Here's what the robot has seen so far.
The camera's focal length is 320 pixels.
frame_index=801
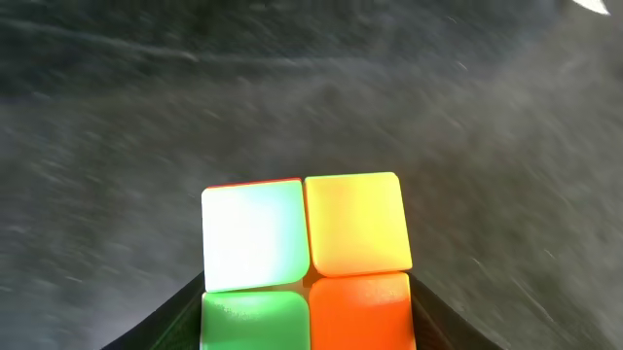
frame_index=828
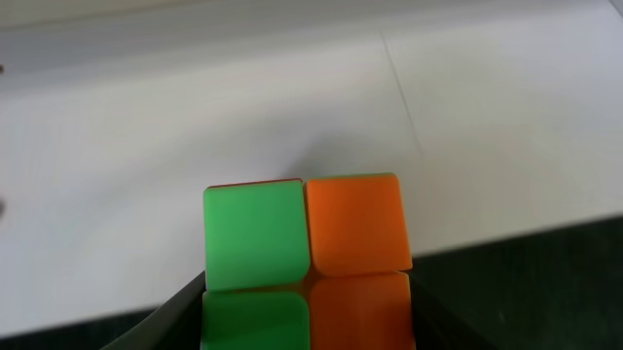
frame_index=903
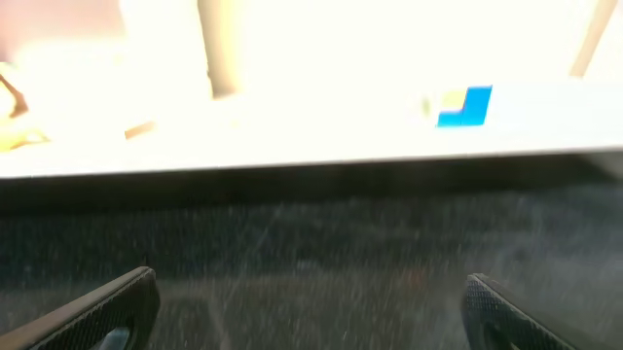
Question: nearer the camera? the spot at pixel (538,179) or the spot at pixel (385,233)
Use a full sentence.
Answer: Comparing the spot at pixel (538,179) with the spot at pixel (385,233), the nearer to the camera is the spot at pixel (385,233).

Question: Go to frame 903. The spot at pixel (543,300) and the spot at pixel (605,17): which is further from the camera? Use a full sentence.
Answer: Comparing the spot at pixel (543,300) with the spot at pixel (605,17), the object at greater depth is the spot at pixel (605,17).

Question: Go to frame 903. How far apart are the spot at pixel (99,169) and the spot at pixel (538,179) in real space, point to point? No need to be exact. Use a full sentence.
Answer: The estimated distance from the spot at pixel (538,179) to the spot at pixel (99,169) is 48 centimetres.

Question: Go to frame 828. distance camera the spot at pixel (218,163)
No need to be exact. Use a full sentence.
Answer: The spot at pixel (218,163) appears at a camera distance of 19 centimetres.

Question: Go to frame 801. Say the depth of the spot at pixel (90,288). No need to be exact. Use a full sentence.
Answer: The estimated depth of the spot at pixel (90,288) from the camera is 16 centimetres.

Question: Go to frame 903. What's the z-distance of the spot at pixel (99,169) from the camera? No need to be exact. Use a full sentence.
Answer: The estimated depth of the spot at pixel (99,169) from the camera is 29 centimetres.

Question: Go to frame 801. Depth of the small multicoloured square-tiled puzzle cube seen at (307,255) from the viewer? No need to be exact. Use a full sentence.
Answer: The small multicoloured square-tiled puzzle cube seen at (307,255) lies at roughly 8 centimetres from the camera.

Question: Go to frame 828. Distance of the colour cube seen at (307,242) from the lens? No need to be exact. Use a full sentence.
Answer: Looking through the camera, the colour cube seen at (307,242) is about 8 centimetres away.

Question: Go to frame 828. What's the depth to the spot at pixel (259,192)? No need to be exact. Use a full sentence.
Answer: Along the camera's viewing axis, the spot at pixel (259,192) is 8 centimetres out.

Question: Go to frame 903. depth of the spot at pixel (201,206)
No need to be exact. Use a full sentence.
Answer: The distance from the camera to the spot at pixel (201,206) is 36 centimetres.

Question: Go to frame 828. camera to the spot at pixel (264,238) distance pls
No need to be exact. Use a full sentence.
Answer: The spot at pixel (264,238) appears at a camera distance of 8 centimetres.

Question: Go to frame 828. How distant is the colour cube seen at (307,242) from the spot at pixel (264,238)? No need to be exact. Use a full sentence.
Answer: The direct distance between the spot at pixel (264,238) and the colour cube seen at (307,242) works out to 1 centimetre.

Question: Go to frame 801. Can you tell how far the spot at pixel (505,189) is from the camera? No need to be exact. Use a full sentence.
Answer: The spot at pixel (505,189) has a depth from the camera of 21 centimetres.

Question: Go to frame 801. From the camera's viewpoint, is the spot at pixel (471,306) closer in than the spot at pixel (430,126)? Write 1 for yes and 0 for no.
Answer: 1

